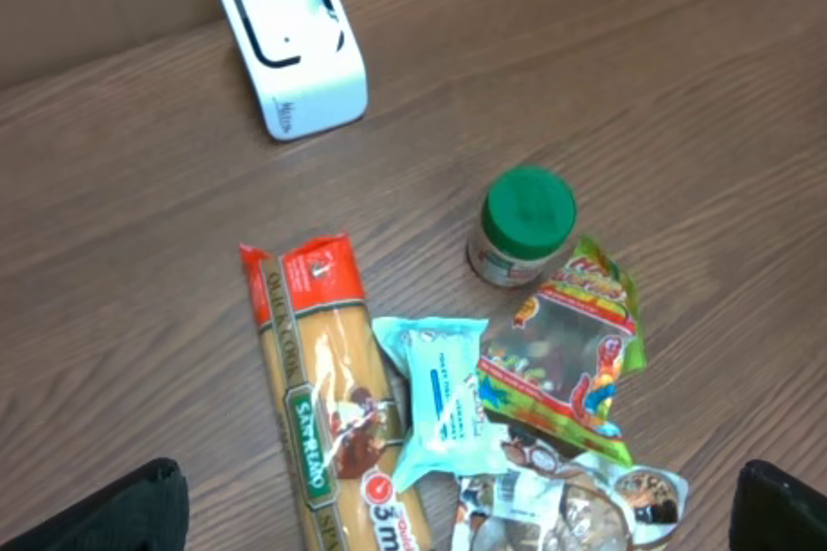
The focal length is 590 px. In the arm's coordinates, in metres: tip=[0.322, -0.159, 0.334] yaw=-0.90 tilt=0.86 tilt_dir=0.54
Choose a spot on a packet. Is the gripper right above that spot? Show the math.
Packet: at (559, 355)
Spot straight below the gripper: (374, 518)
Error right in the picture: about 0.123 m
Error up in the picture: about 0.110 m
Picture right, in the arm's axes = (cos(yaw), sin(yaw)) = (cos(-0.90), sin(-0.90)) = (0.622, -0.783)
Picture up, in the arm's axes = (-sin(yaw), cos(yaw)) = (0.783, 0.622)
Move = error right * picture right + error up * picture up = 0.123 * (0.622, -0.783) + 0.110 * (0.783, 0.622) = (0.163, -0.028) m
Goal = tip + move = (0.322, -0.159) + (0.163, -0.028) = (0.485, -0.187) m
Length of the move = sqrt(0.163^2 + (-0.028)^2) = 0.165 m
Lined up (within 0.02 m)? 0.165 >= 0.02, so no
